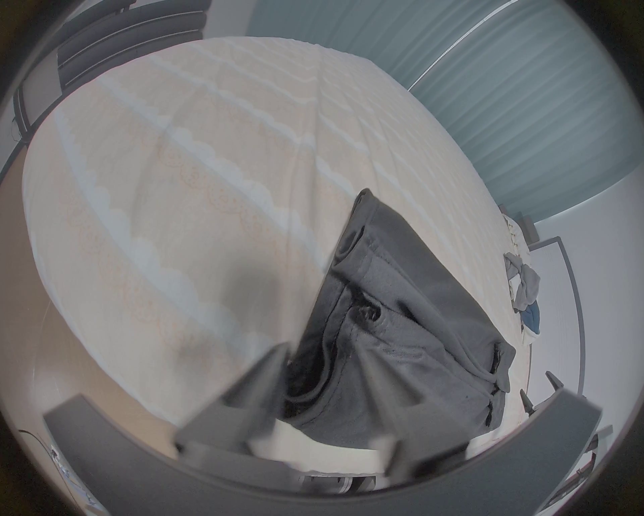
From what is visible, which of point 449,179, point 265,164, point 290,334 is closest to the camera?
point 290,334

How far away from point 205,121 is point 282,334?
18.1 cm

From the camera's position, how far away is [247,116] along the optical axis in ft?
0.43

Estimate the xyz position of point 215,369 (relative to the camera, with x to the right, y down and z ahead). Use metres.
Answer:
(-0.055, 0.058, 0.073)

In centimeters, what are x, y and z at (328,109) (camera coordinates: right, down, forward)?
(1.1, -20.6, 19.6)

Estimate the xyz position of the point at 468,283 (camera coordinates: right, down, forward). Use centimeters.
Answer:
(24.4, 4.2, 23.4)

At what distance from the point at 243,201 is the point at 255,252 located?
37mm

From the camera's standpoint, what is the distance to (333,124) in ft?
0.61

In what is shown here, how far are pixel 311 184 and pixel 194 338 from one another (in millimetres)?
135

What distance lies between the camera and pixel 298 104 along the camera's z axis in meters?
0.17

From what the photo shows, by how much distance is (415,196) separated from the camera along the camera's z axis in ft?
0.73

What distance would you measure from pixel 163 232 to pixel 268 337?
0.281 ft

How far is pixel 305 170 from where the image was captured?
0.458 ft

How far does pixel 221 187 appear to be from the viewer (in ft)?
0.34

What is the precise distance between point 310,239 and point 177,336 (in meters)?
0.10

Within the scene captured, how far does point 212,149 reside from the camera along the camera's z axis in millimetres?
106

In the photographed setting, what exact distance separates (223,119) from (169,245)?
12.4 centimetres

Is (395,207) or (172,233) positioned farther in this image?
(395,207)

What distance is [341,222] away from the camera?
0.467ft

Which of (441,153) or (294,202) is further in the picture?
(441,153)

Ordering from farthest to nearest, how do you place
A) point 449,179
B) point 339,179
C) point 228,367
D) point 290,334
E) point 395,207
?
point 449,179, point 395,207, point 339,179, point 290,334, point 228,367

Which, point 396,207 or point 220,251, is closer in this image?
point 220,251

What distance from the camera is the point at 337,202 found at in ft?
0.48
